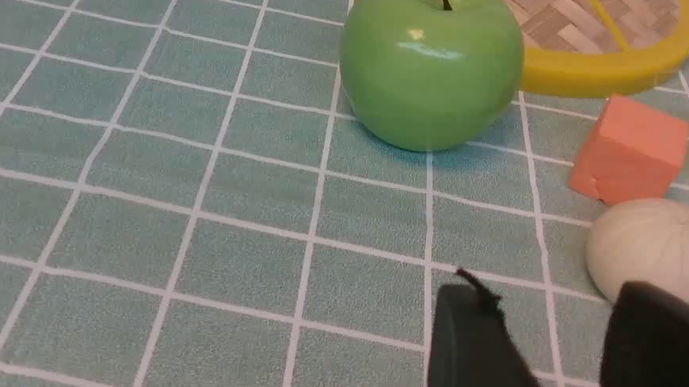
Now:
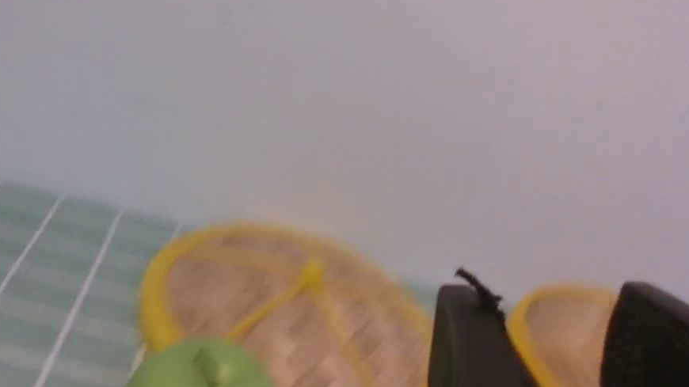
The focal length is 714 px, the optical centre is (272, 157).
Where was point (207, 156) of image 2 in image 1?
out of view
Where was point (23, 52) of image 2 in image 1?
out of view
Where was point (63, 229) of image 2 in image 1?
out of view
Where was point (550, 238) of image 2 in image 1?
out of view
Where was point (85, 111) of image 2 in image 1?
out of view
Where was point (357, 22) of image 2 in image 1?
out of view
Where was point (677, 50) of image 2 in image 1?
out of view
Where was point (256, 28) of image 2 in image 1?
out of view
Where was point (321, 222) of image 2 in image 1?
out of view
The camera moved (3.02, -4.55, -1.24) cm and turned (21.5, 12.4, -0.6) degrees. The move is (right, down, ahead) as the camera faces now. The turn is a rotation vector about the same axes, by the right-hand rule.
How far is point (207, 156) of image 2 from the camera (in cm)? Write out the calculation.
Same point in image 1: out of view, so can't triangulate
Estimated depth ≈ 52.1 cm
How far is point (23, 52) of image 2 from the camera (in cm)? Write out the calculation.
Same point in image 1: out of view, so can't triangulate
Estimated depth ≈ 49.3 cm
